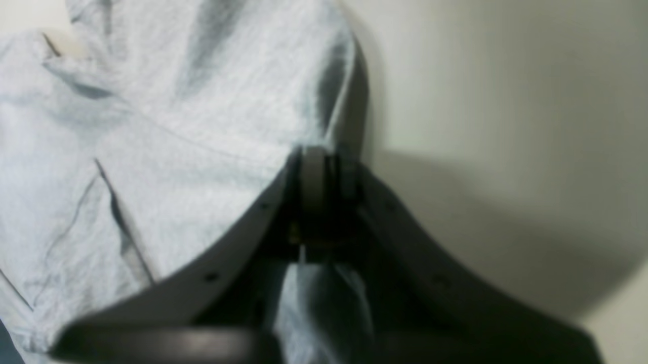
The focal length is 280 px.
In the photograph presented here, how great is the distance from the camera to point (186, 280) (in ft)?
0.190

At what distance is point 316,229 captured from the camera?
94 mm

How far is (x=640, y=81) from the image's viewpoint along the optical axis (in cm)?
8.6

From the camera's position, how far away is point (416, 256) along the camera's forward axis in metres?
0.064

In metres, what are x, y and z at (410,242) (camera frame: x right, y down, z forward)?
(0.021, 0.015, 0.068)

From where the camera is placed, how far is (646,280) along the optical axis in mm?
88

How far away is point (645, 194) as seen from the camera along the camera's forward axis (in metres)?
0.087

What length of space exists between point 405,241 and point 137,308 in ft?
0.190

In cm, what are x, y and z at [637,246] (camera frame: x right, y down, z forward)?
(10.1, 2.1, 8.8)

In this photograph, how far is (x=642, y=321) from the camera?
88 millimetres

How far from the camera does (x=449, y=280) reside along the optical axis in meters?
0.057

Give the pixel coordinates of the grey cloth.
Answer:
(177, 126)
